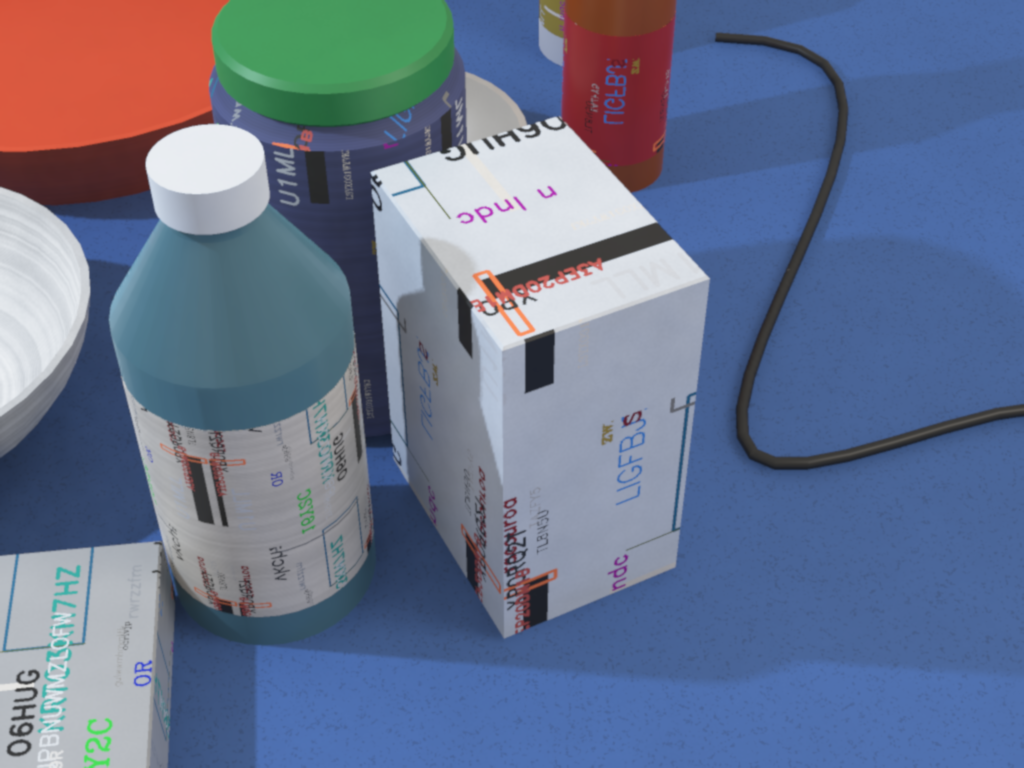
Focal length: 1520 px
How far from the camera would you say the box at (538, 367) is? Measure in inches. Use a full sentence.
The camera is separated from the box at (538, 367) by 15.9 in.

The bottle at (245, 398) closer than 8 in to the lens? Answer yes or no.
no

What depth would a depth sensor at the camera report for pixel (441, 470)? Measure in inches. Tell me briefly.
The picture puts pixel (441, 470) at a depth of 19.1 in.

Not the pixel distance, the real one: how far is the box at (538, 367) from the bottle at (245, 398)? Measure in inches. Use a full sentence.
In the real scene, the box at (538, 367) and the bottle at (245, 398) are separated by 3.1 in, point to point.

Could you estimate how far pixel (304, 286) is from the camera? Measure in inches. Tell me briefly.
The distance between the lens and pixel (304, 286) is 16.1 in.

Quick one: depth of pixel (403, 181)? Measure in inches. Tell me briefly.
Pixel (403, 181) appears at a camera distance of 17.5 in.

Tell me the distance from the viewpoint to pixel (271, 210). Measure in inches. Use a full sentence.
Relative to the camera, pixel (271, 210) sits at a depth of 16.0 in.

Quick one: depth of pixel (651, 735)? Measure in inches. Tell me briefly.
From the lens, pixel (651, 735) is about 18.0 in away.

